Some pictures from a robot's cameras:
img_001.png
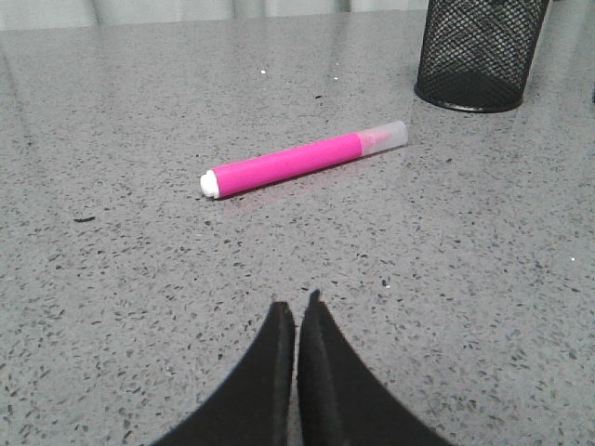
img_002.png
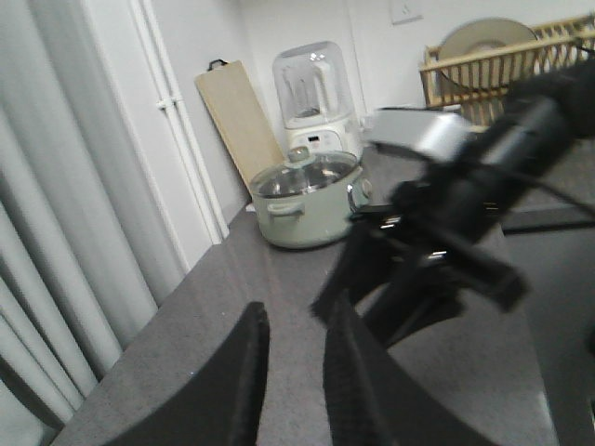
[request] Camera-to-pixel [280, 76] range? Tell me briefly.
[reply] Approximately 130.4cm.
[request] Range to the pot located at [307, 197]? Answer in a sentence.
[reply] It's 87.1cm away.
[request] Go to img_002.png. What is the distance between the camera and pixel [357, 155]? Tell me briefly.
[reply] Roughly 128.0cm from the viewpoint.
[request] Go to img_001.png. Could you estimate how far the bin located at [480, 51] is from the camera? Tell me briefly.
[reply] About 31.8cm from the camera.
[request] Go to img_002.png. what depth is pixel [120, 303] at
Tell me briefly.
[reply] 82.5cm or so.
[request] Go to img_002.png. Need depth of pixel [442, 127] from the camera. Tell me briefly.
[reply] Roughly 29.0cm from the viewpoint.
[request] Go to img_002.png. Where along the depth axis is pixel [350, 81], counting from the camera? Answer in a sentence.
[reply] It's 142.1cm away.
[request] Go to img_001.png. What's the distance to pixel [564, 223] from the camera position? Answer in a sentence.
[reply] The depth is 22.2cm.
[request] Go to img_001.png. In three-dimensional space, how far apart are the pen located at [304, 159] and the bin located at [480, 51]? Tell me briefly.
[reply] About 15.9cm apart.
